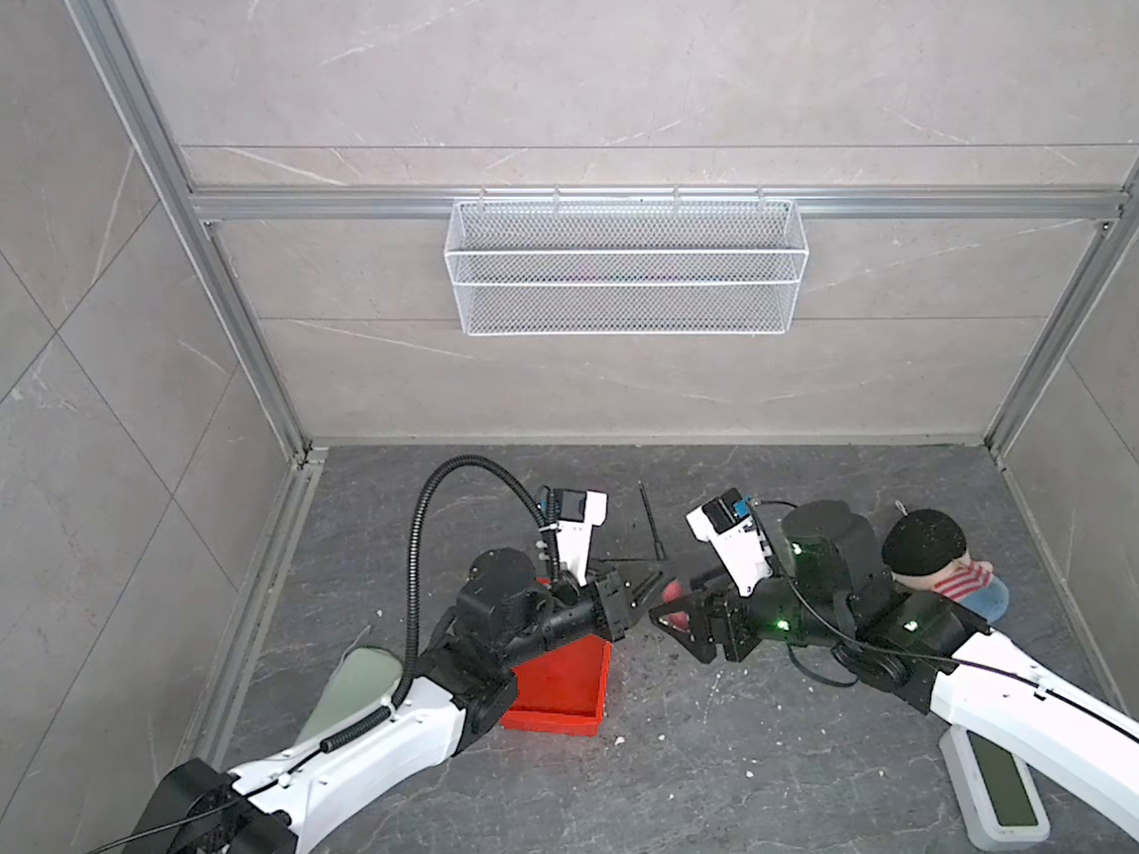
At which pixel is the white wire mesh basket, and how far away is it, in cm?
(731, 273), 90.8 cm
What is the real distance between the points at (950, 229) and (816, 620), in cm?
65.7
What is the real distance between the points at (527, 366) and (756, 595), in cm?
64.5
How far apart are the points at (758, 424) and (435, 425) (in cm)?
55.4
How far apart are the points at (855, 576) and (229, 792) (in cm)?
45.9
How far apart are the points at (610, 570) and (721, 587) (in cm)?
10.3
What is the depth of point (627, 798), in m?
0.864
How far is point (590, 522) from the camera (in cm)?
70.4
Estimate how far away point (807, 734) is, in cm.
91.6
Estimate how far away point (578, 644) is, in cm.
69.3
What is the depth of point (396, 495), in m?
1.169
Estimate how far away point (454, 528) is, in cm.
112.7
